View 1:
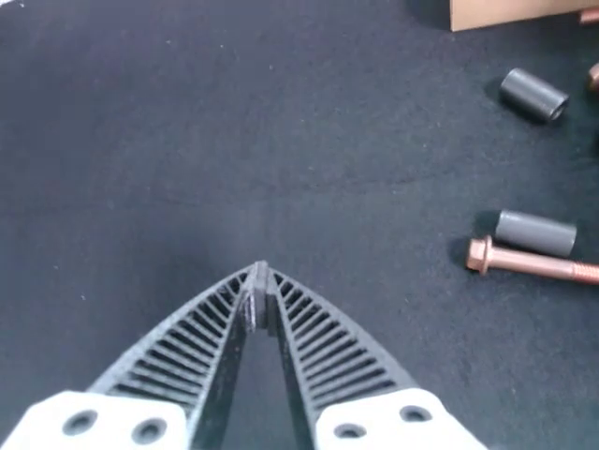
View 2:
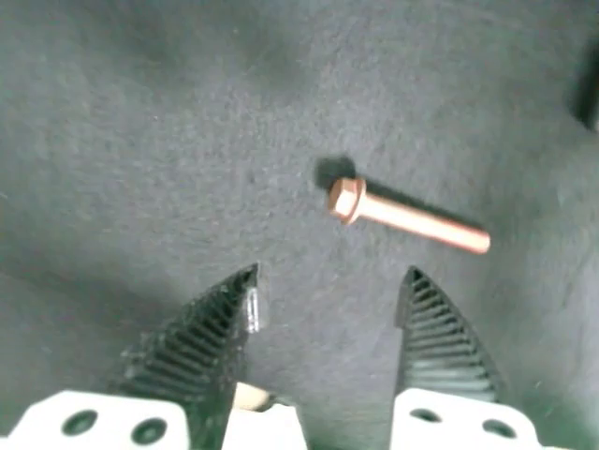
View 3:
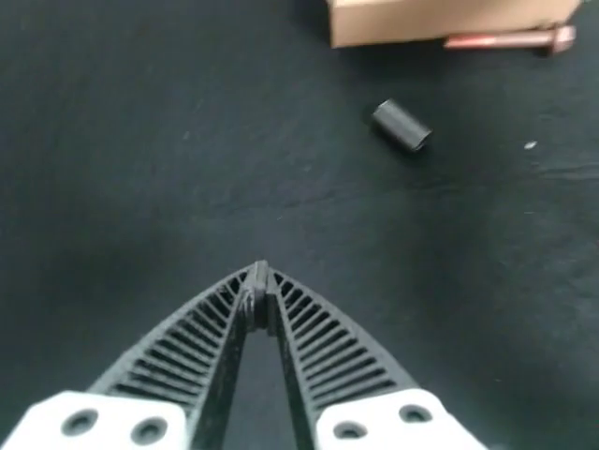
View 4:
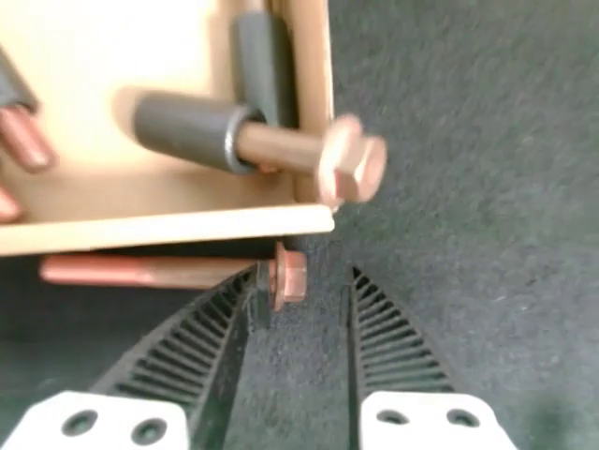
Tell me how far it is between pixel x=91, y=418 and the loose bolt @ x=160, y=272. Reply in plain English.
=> A string stretched from pixel x=91, y=418 to the loose bolt @ x=160, y=272 would measure 0.054 m.
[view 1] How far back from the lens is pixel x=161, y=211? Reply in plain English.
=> Pixel x=161, y=211 has a depth from the camera of 0.301 m.
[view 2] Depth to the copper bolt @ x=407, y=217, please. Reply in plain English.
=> The copper bolt @ x=407, y=217 lies at roughly 0.178 m from the camera.
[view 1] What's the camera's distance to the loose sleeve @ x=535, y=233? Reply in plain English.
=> From the lens, the loose sleeve @ x=535, y=233 is about 0.210 m away.
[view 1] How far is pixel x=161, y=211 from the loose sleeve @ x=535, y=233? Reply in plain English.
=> Pixel x=161, y=211 and the loose sleeve @ x=535, y=233 sit about 0.234 m from each other.
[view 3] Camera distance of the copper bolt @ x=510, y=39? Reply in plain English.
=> From where the picture was taken, the copper bolt @ x=510, y=39 is about 0.272 m away.
